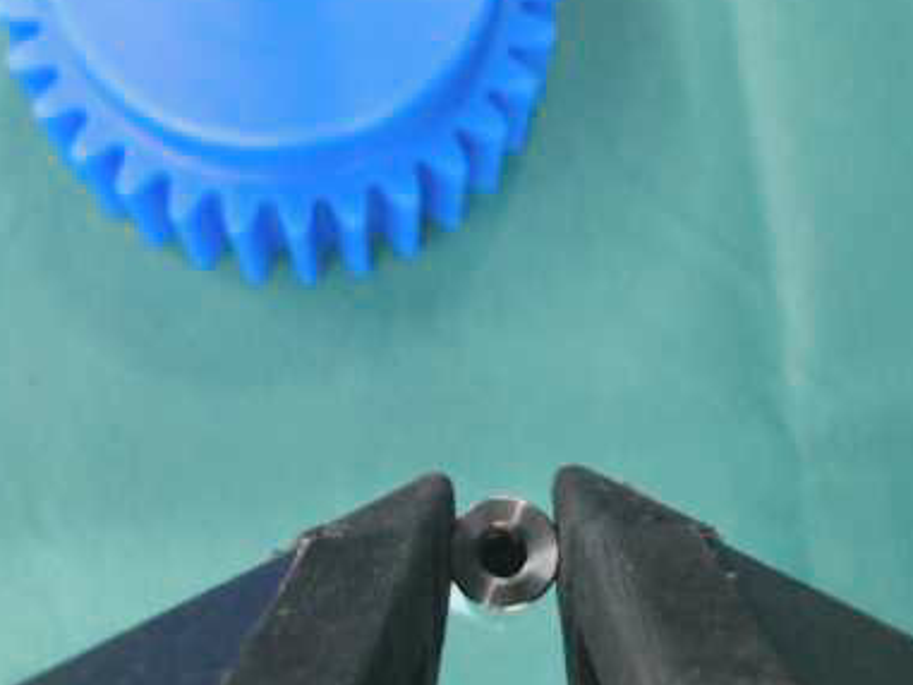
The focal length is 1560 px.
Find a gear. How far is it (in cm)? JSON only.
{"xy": [274, 29], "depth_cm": 22.9}
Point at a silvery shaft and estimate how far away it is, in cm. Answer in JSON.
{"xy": [504, 549], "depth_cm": 16.3}
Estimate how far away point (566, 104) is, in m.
0.27
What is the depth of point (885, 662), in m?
0.10
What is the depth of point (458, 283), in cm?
26.1
